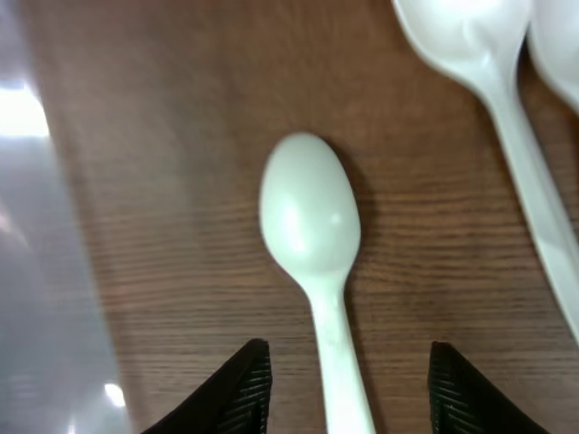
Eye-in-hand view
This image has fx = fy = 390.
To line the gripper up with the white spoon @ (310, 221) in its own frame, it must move 17 mm up.
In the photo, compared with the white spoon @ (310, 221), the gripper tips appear lower.
